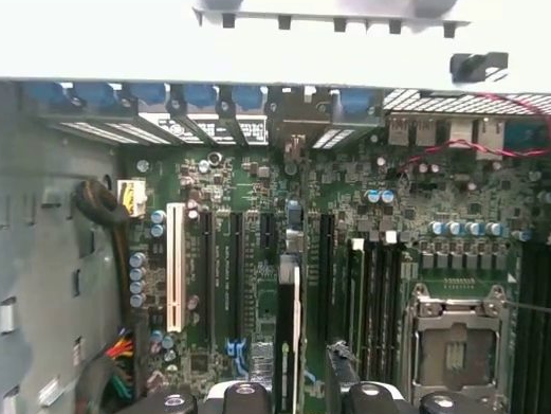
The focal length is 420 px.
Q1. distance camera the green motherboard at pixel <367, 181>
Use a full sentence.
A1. The green motherboard at pixel <367, 181> is at a depth of 28.6 cm.

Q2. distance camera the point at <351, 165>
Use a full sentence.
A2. The point at <351, 165> is at a depth of 28.6 cm.

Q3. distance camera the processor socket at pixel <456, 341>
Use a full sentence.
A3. The processor socket at pixel <456, 341> is at a depth of 28.8 cm.

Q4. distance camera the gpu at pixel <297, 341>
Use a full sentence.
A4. The gpu at pixel <297, 341> is at a depth of 21.8 cm.

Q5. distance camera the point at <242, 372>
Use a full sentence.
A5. The point at <242, 372> is at a depth of 27.9 cm.

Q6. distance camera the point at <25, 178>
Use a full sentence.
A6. The point at <25, 178> is at a depth of 18.1 cm.

